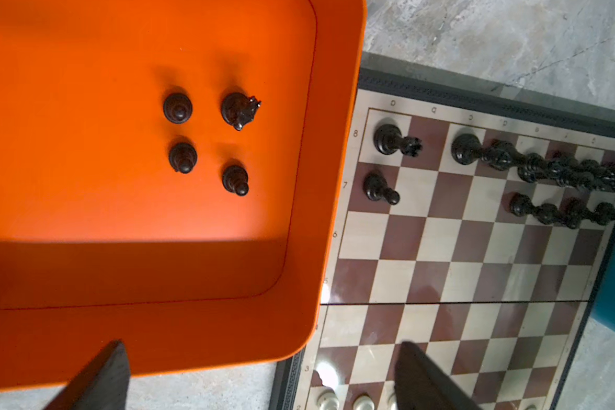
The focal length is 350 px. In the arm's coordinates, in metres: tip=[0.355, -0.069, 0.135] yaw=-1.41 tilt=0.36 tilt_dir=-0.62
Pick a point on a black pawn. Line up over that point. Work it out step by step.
Black pawn: at (182, 152)
Spot straight below the gripper: (204, 201)
Error right in the image ~ -0.011 m
Error up in the image ~ 0.030 m
Image right, in the arm's axes = (cos(yaw), sin(yaw)) = (cos(-1.41), sin(-1.41)) = (0.160, -0.987)
Image up, in the arm's axes = (-sin(yaw), cos(yaw)) = (0.987, 0.160)
Move = error right * image right + error up * image up = -0.011 * (0.160, -0.987) + 0.030 * (0.987, 0.160) = (0.028, 0.016) m
Goal = tip + move = (0.355, -0.069) + (0.028, 0.016) = (0.383, -0.053) m
Distance to move = sqrt(0.028**2 + 0.016**2) = 0.032 m
Lined up before the move (within 0.02 m)? 0.032 >= 0.02, so no
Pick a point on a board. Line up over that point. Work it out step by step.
Board: at (457, 276)
Spot straight below the gripper: (204, 201)
Error right in the image ~ 0.185 m
Error up in the image ~ -0.069 m
Image right, in the arm's axes = (cos(yaw), sin(yaw)) = (cos(-1.41), sin(-1.41)) = (0.160, -0.987)
Image up, in the arm's axes = (-sin(yaw), cos(yaw)) = (0.987, 0.160)
Move = error right * image right + error up * image up = 0.185 * (0.160, -0.987) + (-0.069) * (0.987, 0.160) = (-0.039, -0.194) m
Goal = tip + move = (0.355, -0.069) + (-0.039, -0.194) = (0.316, -0.263) m
Distance to move = sqrt((-0.039)**2 + (-0.194)**2) = 0.198 m
Lined up before the move (within 0.02 m)? 0.198 >= 0.02, so no
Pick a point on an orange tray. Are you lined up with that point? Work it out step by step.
Orange tray: at (35, 8)
Spot straight below the gripper: (204, 201)
Error right in the image ~ -0.076 m
Error up in the image ~ 0.098 m
Image right, in the arm's axes = (cos(yaw), sin(yaw)) = (cos(-1.41), sin(-1.41)) = (0.160, -0.987)
Image up, in the arm's axes = (-sin(yaw), cos(yaw)) = (0.987, 0.160)
Move = error right * image right + error up * image up = -0.076 * (0.160, -0.987) + 0.098 * (0.987, 0.160) = (0.085, 0.091) m
Goal = tip + move = (0.355, -0.069) + (0.085, 0.091) = (0.440, 0.022) m
Distance to move = sqrt(0.085**2 + 0.091**2) = 0.125 m
Lined up (within 0.02 m)? 0.125 >= 0.02, so no
